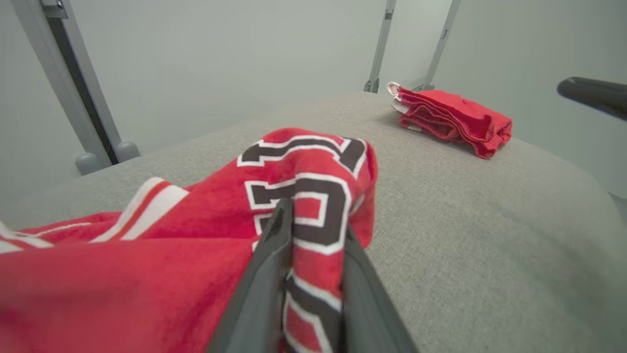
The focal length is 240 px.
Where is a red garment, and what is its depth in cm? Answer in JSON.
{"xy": [449, 115], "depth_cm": 30.7}
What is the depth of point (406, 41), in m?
1.119
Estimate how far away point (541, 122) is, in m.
0.740
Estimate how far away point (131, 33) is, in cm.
42.5
